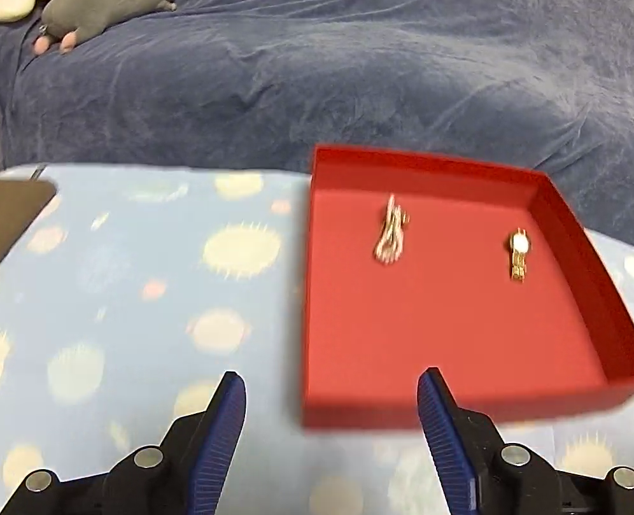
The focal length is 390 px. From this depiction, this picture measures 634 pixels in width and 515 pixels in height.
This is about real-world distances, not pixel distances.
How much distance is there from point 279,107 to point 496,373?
2.150 feet

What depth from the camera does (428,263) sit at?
0.316 meters

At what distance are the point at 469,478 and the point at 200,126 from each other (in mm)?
828

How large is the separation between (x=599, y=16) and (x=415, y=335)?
4.438 feet

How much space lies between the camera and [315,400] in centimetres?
17.9

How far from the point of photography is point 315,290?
0.288 m

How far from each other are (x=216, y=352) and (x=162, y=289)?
0.071m

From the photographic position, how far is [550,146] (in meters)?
0.703

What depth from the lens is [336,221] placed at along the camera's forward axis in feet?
1.128

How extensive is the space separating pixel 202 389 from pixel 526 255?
0.298 m

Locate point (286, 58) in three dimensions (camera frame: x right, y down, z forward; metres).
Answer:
(-0.064, -0.397, 0.714)

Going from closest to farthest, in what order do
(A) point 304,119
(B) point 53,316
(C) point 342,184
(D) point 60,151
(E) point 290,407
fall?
(E) point 290,407 → (B) point 53,316 → (C) point 342,184 → (A) point 304,119 → (D) point 60,151

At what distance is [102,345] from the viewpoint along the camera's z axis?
241mm

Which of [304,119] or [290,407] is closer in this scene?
[290,407]

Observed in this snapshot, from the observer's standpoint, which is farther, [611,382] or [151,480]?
[611,382]

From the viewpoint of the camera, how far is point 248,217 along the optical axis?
0.343 meters

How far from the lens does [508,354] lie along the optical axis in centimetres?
25.6

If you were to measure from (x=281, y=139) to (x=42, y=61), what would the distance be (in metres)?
0.689

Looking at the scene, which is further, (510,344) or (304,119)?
(304,119)

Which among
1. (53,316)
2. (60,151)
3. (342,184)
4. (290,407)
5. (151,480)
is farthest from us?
(60,151)

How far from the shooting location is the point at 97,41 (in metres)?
0.757

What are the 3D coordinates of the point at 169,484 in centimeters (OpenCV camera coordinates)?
(-3.2, 4.7, 6.8)

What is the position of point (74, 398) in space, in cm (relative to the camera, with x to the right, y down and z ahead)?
(-16.0, 8.8, 21.0)
